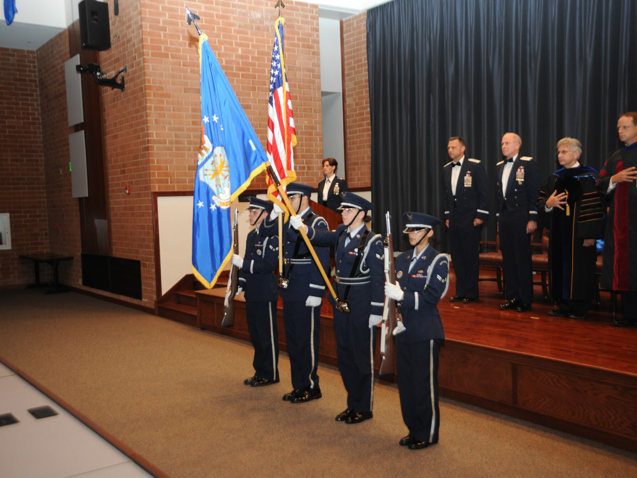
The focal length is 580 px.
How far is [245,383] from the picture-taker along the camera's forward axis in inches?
189

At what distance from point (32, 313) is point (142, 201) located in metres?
2.39

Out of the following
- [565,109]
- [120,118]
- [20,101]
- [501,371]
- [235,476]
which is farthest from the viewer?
[20,101]

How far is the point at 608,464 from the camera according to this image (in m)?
3.15

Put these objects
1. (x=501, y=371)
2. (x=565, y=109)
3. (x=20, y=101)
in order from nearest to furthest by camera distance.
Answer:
(x=501, y=371)
(x=565, y=109)
(x=20, y=101)

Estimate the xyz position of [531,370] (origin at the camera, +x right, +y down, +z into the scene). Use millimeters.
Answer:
(1338, 828, 3685)

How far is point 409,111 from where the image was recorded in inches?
339

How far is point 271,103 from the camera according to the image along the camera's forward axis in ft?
14.2

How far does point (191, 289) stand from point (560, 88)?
525 cm

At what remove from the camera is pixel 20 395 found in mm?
2473

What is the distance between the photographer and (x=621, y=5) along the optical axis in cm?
625

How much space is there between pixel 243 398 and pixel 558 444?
2235 millimetres

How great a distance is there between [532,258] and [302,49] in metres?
4.82

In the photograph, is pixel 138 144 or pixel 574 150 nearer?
pixel 574 150

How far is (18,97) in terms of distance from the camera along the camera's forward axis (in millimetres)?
10646

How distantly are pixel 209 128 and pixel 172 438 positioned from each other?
2.28 meters

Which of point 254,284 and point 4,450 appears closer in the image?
point 4,450

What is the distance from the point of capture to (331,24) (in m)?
9.86

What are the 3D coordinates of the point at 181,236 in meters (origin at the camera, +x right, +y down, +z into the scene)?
(-1.85, -0.03, 7.80)

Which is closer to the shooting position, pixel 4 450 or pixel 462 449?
pixel 4 450

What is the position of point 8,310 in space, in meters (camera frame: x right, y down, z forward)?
(-4.58, 1.05, 8.50)

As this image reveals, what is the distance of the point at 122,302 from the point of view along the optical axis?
28.1 ft

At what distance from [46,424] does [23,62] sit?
10.5 m
